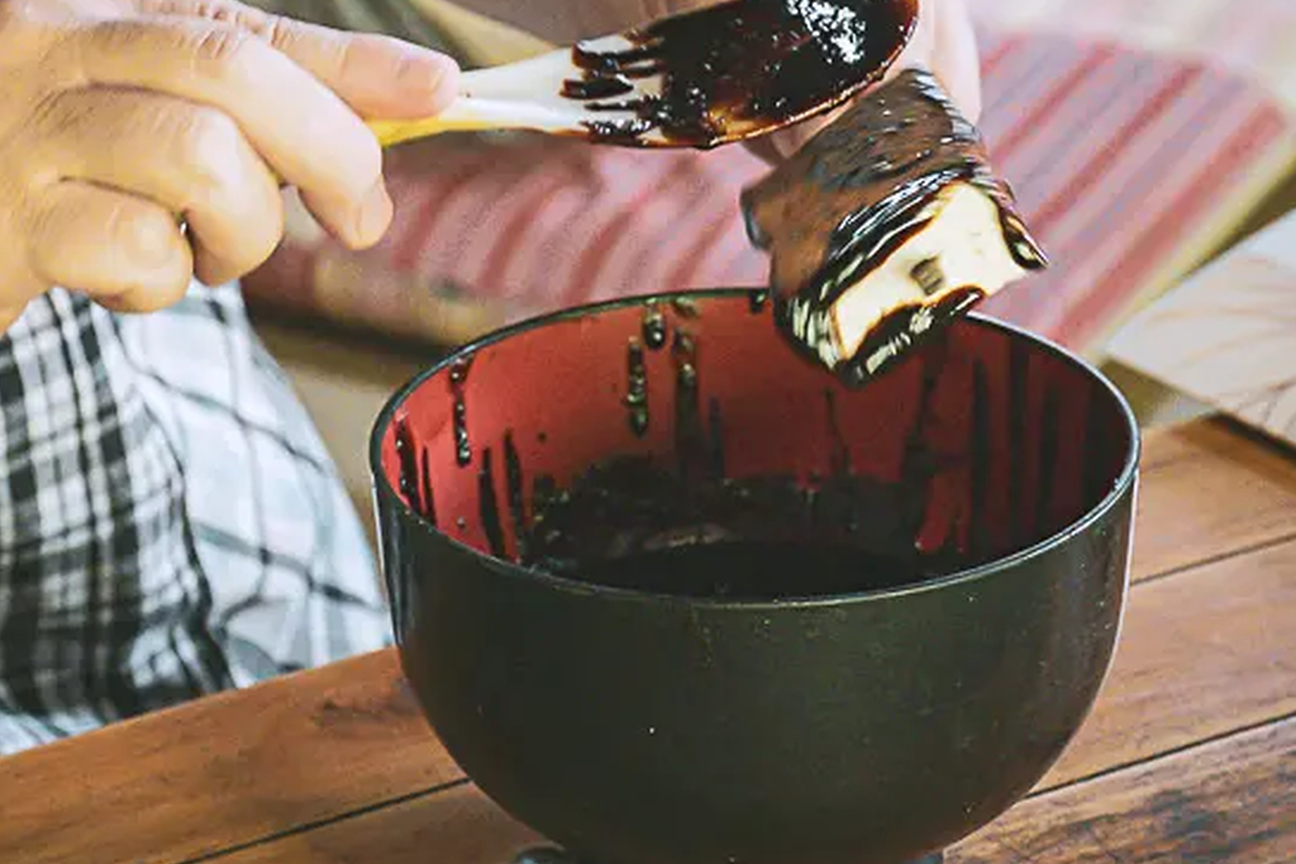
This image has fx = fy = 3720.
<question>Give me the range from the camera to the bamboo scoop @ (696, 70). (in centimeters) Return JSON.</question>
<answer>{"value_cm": 77.1}</answer>
